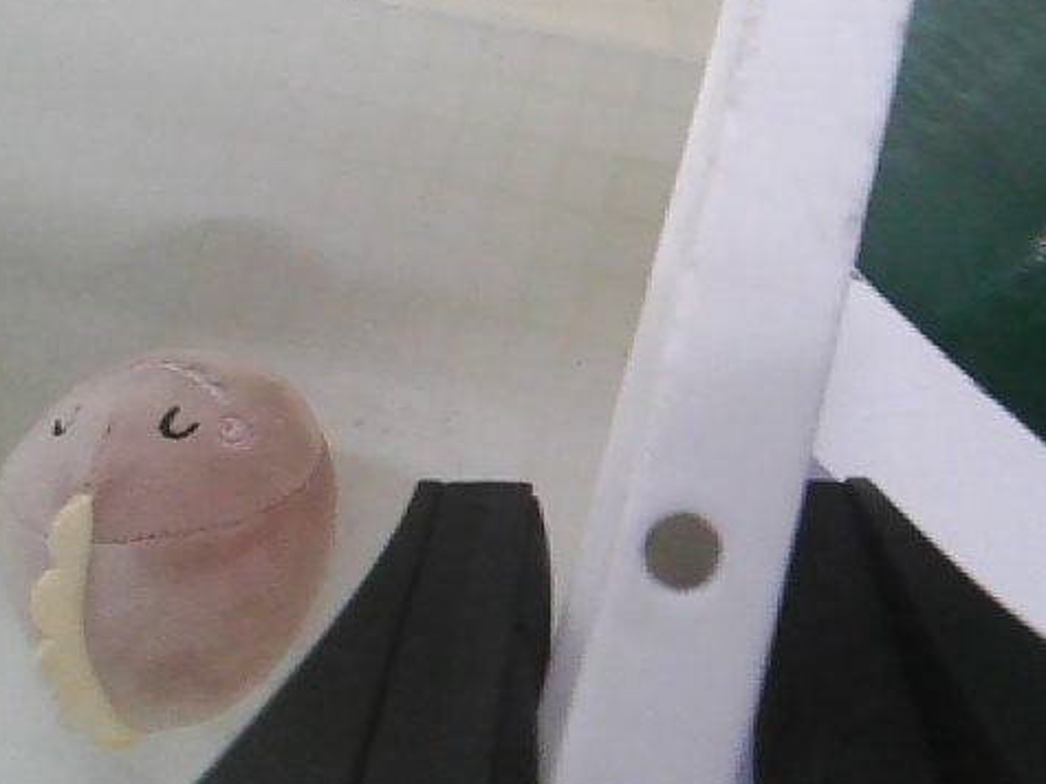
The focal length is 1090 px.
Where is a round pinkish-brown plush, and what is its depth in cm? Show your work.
Pixel: (168, 534)
Edges: (107, 373), (240, 692)
Span in the image = √((240 - 107)² + (692 - 373)²) = 346 px
Real span ≈ 8.4 cm
Depth = focal length · real span / span in the image = 1090 · 8.4 / 346 = 26.5 cm
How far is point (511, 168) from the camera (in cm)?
34.7
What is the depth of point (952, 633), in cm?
8.0
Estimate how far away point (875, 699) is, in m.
0.079
